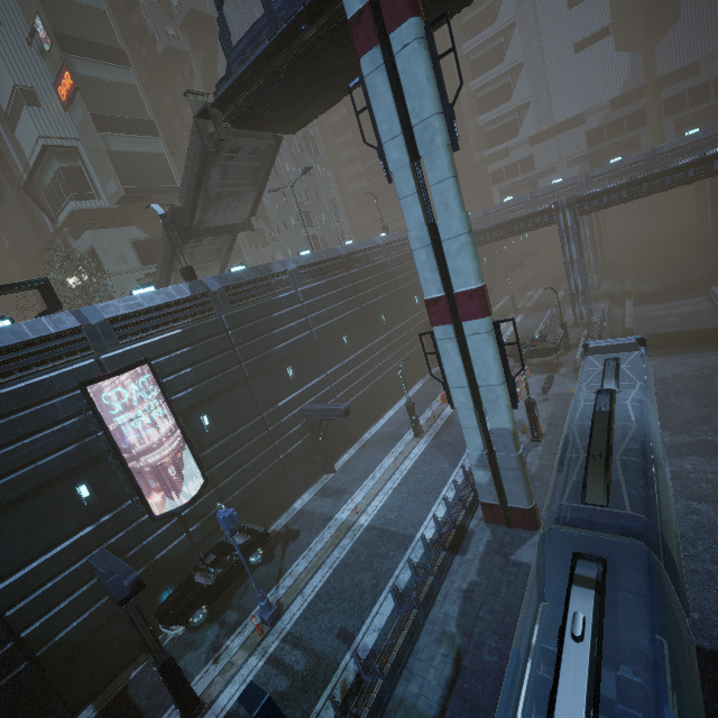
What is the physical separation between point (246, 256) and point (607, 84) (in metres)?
61.7

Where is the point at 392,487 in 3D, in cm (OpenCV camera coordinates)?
(187, 726, 2030)

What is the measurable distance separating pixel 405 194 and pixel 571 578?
1149cm

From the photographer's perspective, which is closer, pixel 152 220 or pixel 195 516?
pixel 195 516

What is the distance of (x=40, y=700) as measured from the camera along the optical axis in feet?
41.4

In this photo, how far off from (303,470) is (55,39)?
38.9 meters

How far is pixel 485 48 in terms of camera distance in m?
63.1

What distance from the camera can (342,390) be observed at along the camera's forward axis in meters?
26.3

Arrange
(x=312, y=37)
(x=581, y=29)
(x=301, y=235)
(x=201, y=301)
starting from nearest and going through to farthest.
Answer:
1. (x=312, y=37)
2. (x=201, y=301)
3. (x=301, y=235)
4. (x=581, y=29)

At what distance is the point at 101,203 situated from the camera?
32594mm

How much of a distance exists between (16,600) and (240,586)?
26.3 feet

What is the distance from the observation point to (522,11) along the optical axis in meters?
58.1

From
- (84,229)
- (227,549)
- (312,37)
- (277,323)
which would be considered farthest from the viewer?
(84,229)

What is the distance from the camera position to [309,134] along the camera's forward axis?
47.0 m

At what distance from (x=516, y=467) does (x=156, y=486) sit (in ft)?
50.1

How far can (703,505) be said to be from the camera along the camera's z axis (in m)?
14.5

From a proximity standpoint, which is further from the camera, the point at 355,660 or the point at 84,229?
the point at 84,229

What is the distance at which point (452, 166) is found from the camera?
1130cm

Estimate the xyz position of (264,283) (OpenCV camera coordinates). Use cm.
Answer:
(-585, -467, 2216)

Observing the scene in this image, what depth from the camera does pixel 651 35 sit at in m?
72.1

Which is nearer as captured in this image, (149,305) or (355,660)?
(355,660)

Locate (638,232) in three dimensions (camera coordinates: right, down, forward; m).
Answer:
(61.60, -27.77, 79.00)

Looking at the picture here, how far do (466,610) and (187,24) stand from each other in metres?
56.9
